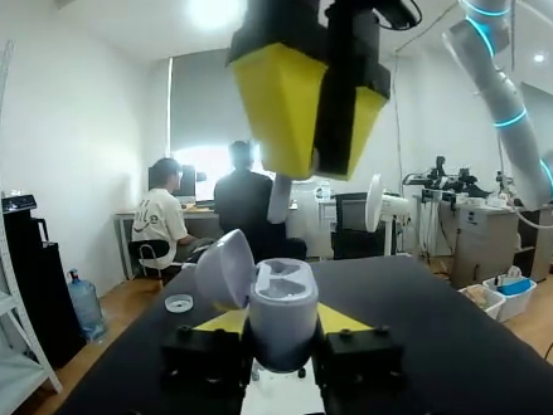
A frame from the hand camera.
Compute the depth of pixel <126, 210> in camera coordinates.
2.35 m.

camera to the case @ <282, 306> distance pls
0.08 m.

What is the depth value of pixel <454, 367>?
0.25 m.

